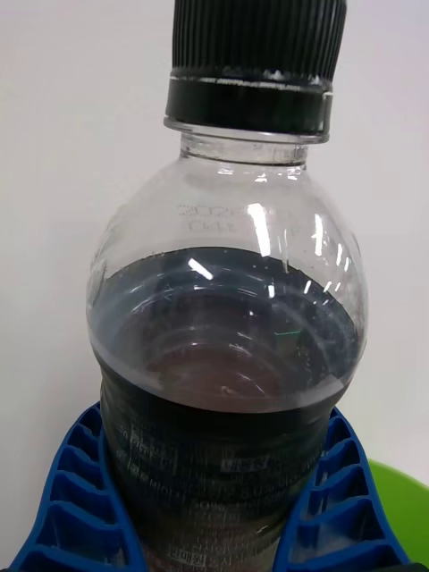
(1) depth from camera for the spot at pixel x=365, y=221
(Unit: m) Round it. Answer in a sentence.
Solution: Relative to the camera, the spot at pixel x=365, y=221 sits at a depth of 0.32 metres.
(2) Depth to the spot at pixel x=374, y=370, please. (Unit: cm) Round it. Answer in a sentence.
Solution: The range from the camera to the spot at pixel x=374, y=370 is 39 centimetres.
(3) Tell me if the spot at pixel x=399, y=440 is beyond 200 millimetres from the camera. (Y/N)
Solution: Y
